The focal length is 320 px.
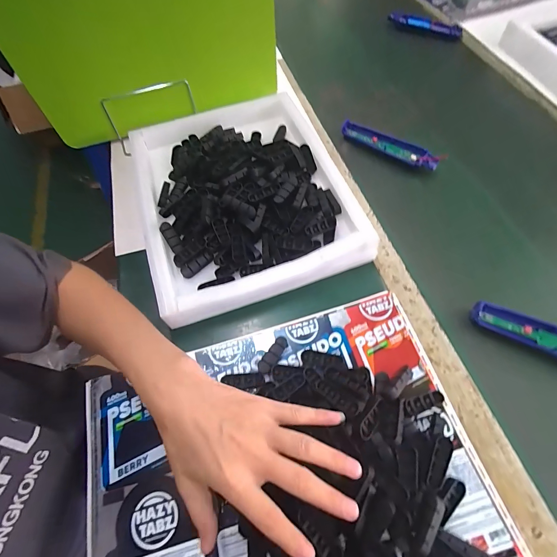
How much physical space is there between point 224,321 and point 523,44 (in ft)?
2.53

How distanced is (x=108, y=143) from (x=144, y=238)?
0.976 ft

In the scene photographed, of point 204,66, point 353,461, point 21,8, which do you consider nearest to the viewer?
point 353,461

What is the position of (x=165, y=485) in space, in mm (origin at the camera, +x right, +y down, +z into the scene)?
(-112, 206, 313)

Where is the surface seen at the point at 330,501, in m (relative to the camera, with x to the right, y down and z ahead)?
(0.041, 0.178, 0.251)

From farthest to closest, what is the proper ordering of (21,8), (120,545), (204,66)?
(204,66), (21,8), (120,545)

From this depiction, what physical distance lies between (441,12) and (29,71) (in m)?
0.96

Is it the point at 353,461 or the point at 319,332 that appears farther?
the point at 319,332

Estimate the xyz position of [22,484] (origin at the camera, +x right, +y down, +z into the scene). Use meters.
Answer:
(-0.231, 0.186, 0.285)

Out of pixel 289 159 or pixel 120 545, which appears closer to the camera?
pixel 120 545

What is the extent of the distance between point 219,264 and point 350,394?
0.22 m

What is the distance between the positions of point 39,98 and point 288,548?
64.7 centimetres

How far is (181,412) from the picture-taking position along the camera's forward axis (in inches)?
10.50

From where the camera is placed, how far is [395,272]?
43.4 cm

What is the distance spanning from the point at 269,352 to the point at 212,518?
0.530 ft

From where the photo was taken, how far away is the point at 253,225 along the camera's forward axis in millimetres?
405

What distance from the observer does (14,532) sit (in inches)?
11.11

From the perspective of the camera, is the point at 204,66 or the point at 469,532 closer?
the point at 469,532

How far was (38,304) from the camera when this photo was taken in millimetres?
312

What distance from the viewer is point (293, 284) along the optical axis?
0.41 m

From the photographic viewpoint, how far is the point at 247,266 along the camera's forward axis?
1.331 ft

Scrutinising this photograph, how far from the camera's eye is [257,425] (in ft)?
0.89

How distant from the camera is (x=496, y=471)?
31.7cm
